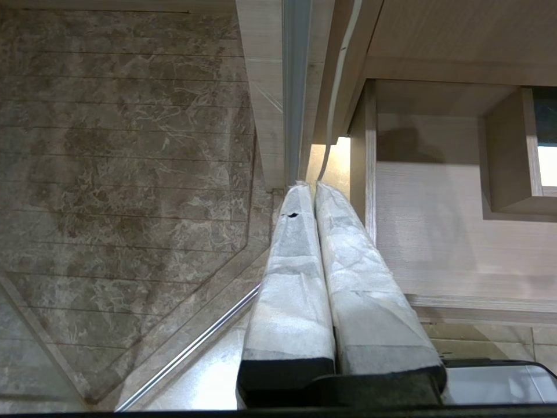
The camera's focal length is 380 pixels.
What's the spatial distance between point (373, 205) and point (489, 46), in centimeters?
25.3
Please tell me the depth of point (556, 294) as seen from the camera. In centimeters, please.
64.7
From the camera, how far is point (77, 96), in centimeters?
103.5
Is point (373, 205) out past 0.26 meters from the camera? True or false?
true
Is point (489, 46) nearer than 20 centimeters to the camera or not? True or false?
false
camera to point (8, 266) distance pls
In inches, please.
35.3
